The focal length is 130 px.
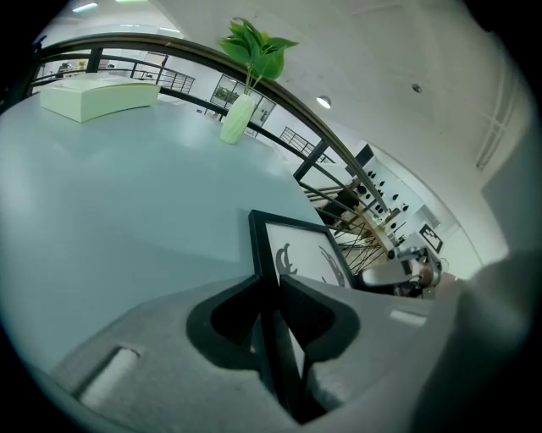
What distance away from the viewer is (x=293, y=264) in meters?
0.134

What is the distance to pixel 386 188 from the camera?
3.844m

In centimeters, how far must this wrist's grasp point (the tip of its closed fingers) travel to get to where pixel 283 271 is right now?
1.8

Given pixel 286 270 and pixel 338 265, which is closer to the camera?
pixel 286 270

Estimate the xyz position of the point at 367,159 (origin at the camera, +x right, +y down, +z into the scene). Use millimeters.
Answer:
(3784, -2096, 4069)

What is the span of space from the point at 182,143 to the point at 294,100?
58.7 centimetres

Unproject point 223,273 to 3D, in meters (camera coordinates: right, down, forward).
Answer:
(-0.039, 0.051, 0.097)

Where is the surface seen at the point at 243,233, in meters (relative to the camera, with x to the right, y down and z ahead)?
(-0.030, 0.023, 0.137)

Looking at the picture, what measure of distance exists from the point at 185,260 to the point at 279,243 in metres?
0.096

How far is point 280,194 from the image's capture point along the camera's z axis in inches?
10.23

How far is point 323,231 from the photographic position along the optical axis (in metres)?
0.195

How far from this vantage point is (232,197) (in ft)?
0.551

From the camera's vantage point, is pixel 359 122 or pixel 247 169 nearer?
pixel 247 169

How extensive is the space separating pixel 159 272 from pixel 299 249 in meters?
0.140

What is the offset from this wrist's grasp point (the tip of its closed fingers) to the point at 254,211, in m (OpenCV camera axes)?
(-0.028, -0.055, 0.045)

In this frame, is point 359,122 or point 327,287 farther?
point 359,122

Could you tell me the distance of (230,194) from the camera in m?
0.169

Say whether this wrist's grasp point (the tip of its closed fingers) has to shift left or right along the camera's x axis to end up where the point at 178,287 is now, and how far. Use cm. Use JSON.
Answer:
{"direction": "left", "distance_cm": 7.2}

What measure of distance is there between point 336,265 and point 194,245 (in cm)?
17.4

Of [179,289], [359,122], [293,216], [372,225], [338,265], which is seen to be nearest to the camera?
[179,289]

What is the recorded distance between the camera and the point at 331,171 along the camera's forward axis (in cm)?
314.2

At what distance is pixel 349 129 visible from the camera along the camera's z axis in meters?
3.585

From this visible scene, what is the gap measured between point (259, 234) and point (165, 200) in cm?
10.4

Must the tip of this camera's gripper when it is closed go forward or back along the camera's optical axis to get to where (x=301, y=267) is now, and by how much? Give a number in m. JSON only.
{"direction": "forward", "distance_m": 0.026}

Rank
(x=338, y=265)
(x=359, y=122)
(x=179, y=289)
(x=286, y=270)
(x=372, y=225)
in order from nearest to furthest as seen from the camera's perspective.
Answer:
1. (x=179, y=289)
2. (x=286, y=270)
3. (x=338, y=265)
4. (x=372, y=225)
5. (x=359, y=122)

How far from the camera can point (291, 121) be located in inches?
202.75

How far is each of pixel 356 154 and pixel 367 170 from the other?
111.2 centimetres
